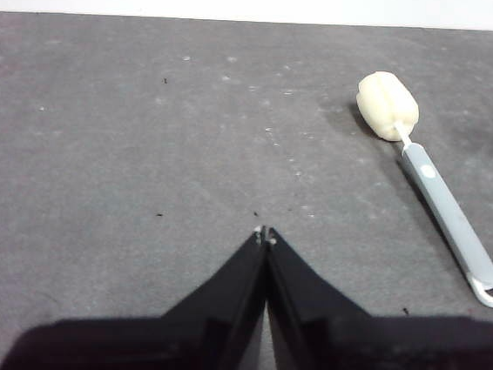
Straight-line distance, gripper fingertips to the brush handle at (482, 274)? Around 20.5cm
